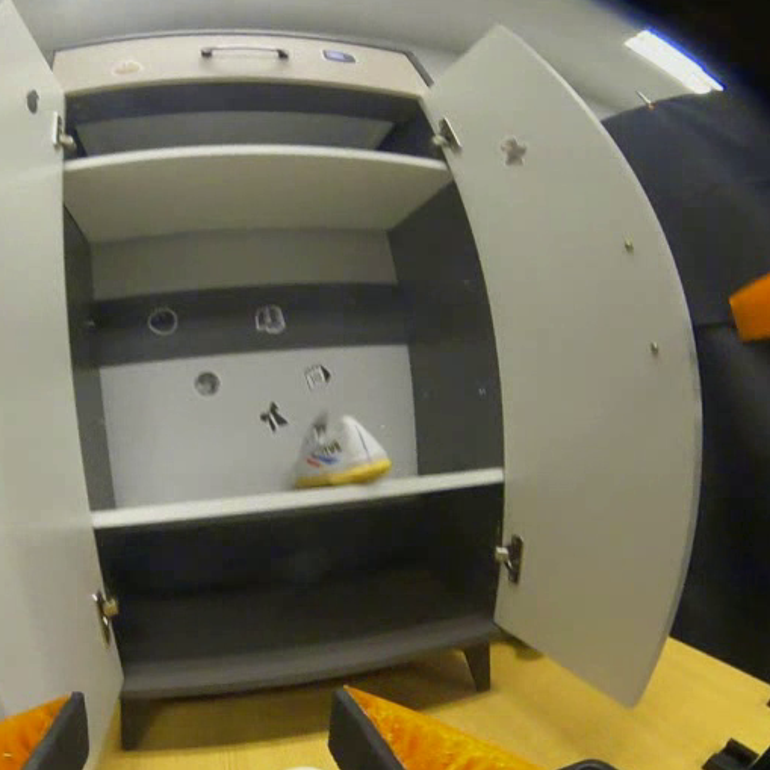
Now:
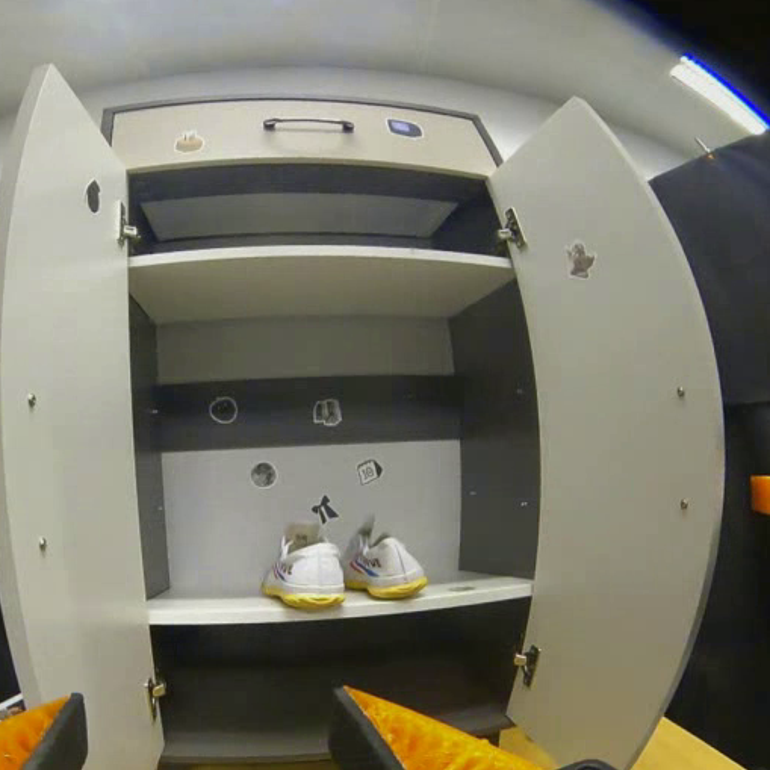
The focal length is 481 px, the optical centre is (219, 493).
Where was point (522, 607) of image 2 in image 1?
[495, 495]
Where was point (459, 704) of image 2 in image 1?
[440, 615]
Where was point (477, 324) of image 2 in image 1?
[416, 236]
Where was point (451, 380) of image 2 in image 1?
[395, 289]
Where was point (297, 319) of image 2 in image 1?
[234, 235]
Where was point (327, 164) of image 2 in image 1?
[262, 83]
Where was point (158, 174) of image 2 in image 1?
[94, 97]
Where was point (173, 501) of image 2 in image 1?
[113, 415]
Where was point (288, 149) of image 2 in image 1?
[223, 70]
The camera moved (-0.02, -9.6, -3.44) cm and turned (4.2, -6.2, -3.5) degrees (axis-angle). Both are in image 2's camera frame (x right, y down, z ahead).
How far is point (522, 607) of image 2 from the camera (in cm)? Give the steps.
Match in image 1: (495, 495)
Lens distortion: too large to triangulate
Depth by eye ≈ 49.7 cm
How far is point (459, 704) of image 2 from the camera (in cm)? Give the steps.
Match in image 1: (440, 615)
Lens distortion: too large to triangulate
Depth by eye ≈ 53.4 cm
